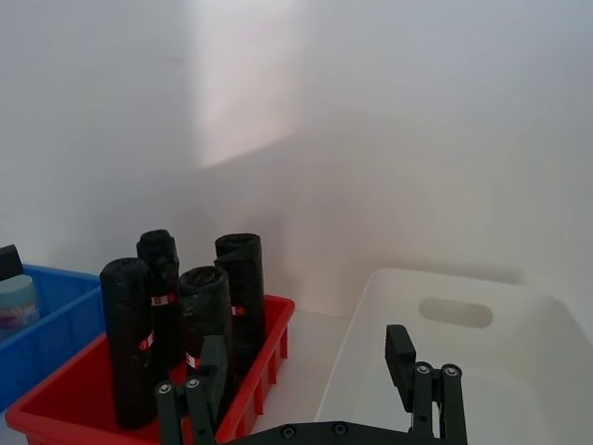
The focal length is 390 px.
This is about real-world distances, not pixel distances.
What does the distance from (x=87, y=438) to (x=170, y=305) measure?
0.167 m

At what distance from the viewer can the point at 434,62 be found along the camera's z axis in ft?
1.446

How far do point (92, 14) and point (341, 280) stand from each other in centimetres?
51.2

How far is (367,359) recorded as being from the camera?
17.68 inches

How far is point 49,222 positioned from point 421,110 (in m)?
0.635

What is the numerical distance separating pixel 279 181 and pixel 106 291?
0.278 m

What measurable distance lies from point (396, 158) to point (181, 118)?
0.993 ft

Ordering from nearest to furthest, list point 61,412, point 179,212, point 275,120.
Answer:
point 61,412 < point 275,120 < point 179,212

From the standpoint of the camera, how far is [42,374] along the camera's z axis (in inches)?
16.93

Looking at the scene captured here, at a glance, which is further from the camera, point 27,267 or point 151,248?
point 27,267

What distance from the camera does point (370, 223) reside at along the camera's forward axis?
20.49 inches

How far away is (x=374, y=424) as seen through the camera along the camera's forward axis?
1.260ft

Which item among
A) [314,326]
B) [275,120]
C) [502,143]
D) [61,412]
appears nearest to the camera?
[61,412]

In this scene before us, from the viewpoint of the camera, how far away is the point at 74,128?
1.994ft

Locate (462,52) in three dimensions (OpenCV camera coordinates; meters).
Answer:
(0.183, -0.188, 0.430)

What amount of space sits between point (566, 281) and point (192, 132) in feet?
1.707

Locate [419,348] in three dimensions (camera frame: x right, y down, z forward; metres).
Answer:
(0.146, 0.150, 0.466)

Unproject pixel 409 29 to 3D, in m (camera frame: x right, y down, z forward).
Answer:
(0.127, -0.218, 0.438)

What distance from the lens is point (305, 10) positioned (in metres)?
0.465

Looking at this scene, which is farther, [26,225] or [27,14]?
[26,225]

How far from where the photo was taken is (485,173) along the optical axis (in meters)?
0.460

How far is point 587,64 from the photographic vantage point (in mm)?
398

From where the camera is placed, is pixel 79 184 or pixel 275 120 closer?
pixel 275 120
